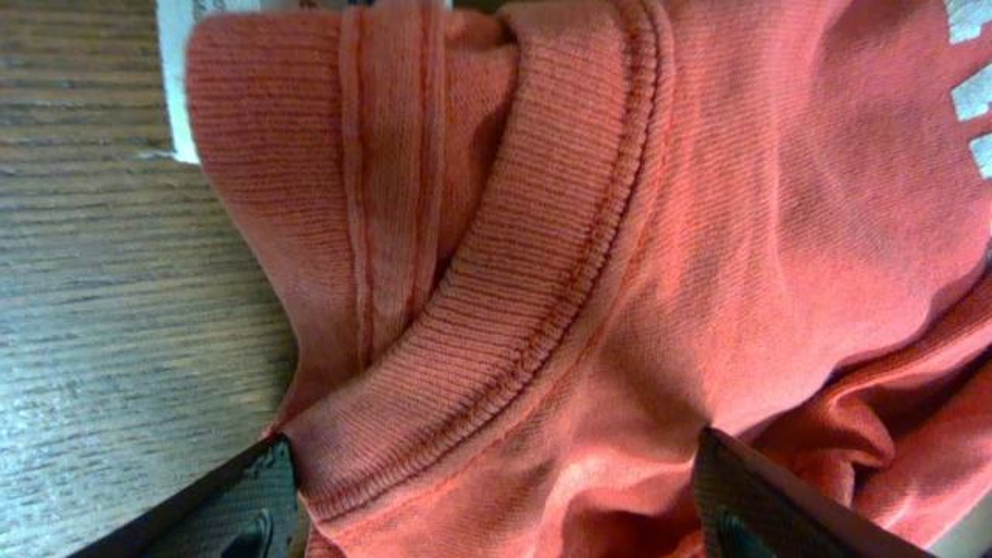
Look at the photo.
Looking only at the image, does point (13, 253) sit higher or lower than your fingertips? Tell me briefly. In the image, point (13, 253) appears higher than the fingertips.
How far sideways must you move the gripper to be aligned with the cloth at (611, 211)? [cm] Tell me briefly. Should be 1.8 cm to the right.
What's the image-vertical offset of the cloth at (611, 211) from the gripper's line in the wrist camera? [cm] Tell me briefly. About 4.8 cm up.
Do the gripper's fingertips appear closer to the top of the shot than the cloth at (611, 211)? No.
